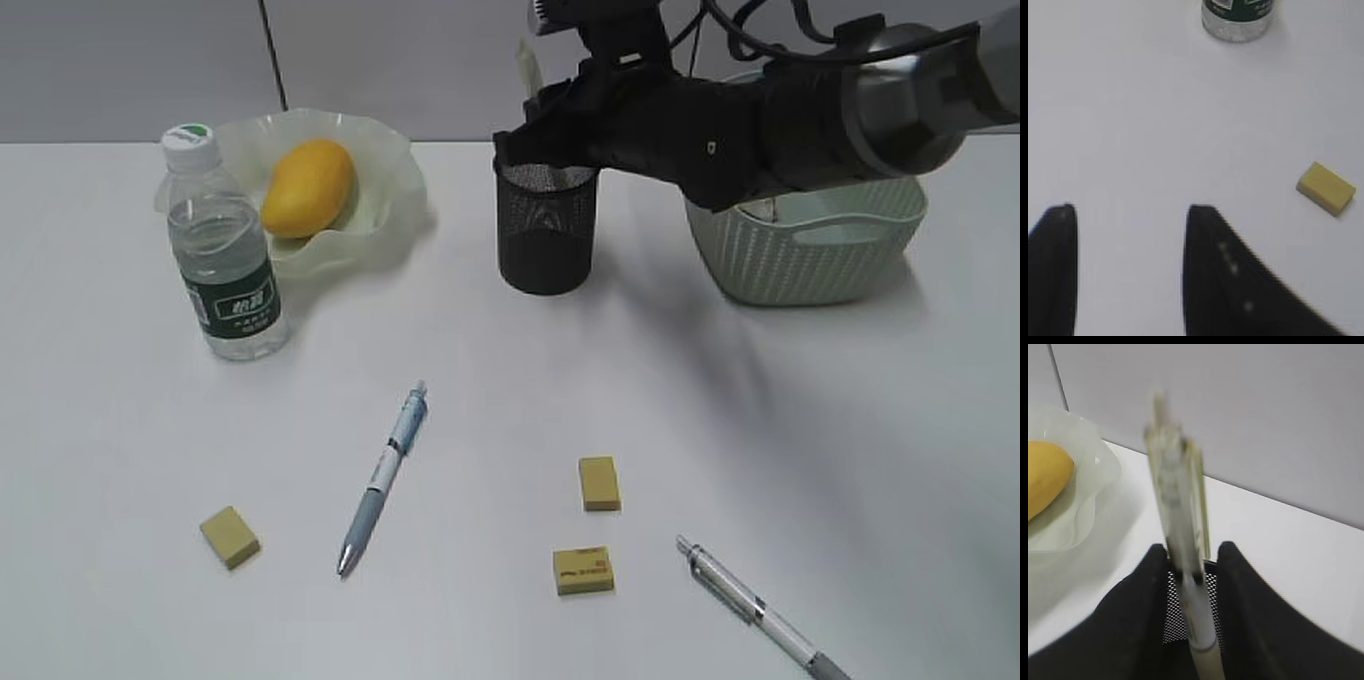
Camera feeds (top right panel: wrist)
What's the grasp width for the eraser at (1325, 188)? Tell me briefly. Looks like 23 millimetres.
Please report the distance between the lens and the eraser at (1325, 188). Tell me briefly. Around 385 millimetres.
